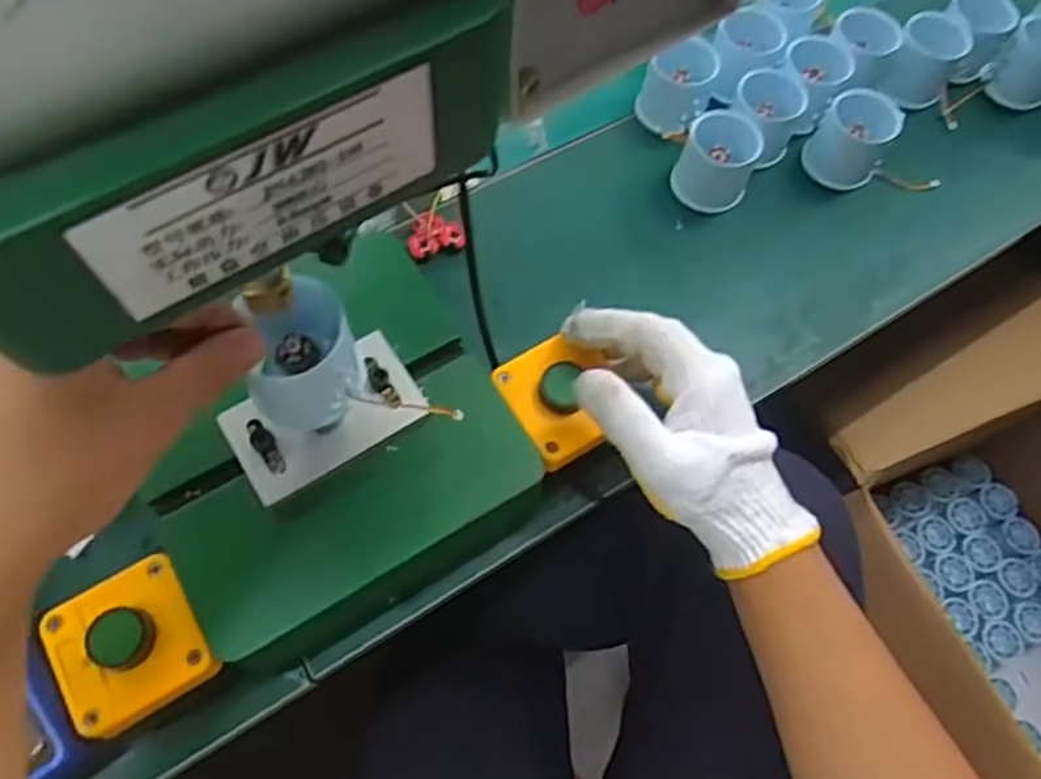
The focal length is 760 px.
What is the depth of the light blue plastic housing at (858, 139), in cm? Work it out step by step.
Edges: (881, 92), (822, 185)
True size: about 8.4 cm
Size in the image = sqrt((881 - 822)^2 + (185 - 92)^2) = 110 px
Distance = focal length * true size / size in the image = 760 * 8.4 / 110 = 58.0 cm
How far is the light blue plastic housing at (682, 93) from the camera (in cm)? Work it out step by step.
Edges: (697, 35), (662, 137)
True size: about 8.3 cm
Size in the image = sqrt((697 - 662)^2 + (137 - 35)^2) = 108 px
Distance = focal length * true size / size in the image = 760 * 8.3 / 108 = 58.4 cm
